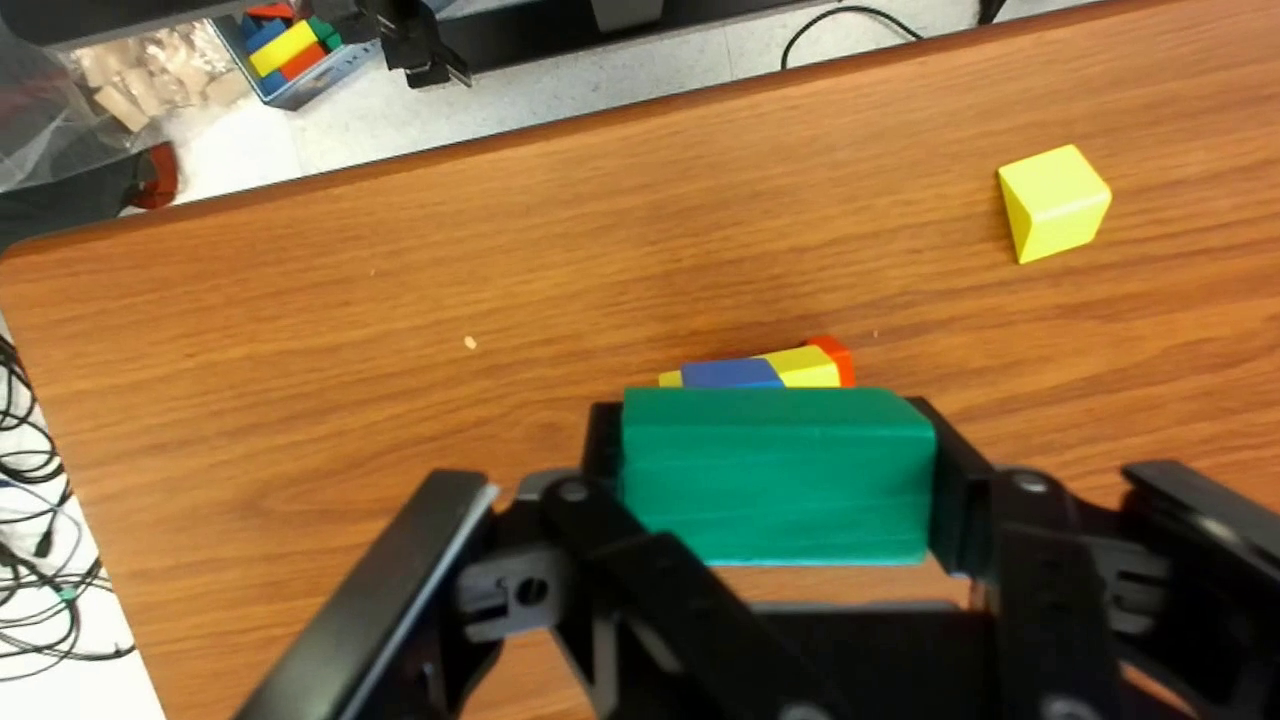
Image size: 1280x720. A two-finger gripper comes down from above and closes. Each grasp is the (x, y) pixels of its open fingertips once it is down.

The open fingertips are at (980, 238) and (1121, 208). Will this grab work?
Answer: Yes

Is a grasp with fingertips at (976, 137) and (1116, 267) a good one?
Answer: No

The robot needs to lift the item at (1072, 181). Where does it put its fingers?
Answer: [[981, 227], [1115, 185]]

